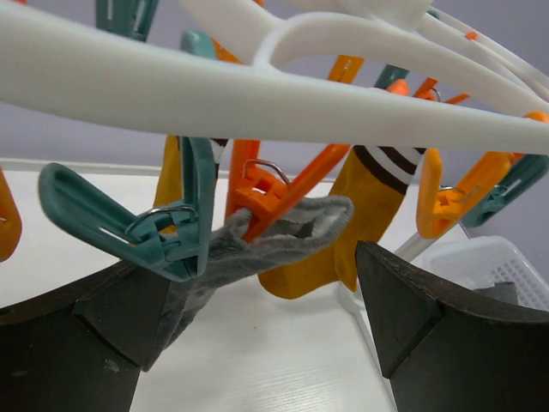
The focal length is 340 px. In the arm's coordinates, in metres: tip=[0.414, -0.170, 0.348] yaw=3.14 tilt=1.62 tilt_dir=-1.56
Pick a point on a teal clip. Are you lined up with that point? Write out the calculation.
Teal clip: at (533, 166)
Where the gripper would land if lowered vertically: (172, 408)
Error right in the picture ~ 0.118 m
Error up in the picture ~ 0.036 m
Picture right, in the arm's axes = (cos(yaw), sin(yaw)) = (cos(3.14), sin(3.14)) = (-1.000, 0.002)
Picture up, in the arm's axes = (-sin(yaw), cos(yaw)) = (-0.002, -1.000)
Move = error right * picture right + error up * picture up = 0.118 * (-1.000, 0.002) + 0.036 * (-0.002, -1.000) = (-0.118, -0.036) m
Target = tip + move = (0.414, -0.170) + (-0.118, -0.036) = (0.296, -0.206) m
Distance to move = sqrt((-0.118)**2 + (-0.036)**2) = 0.123 m
Lined up (within 0.02 m)? 0.123 >= 0.02, so no
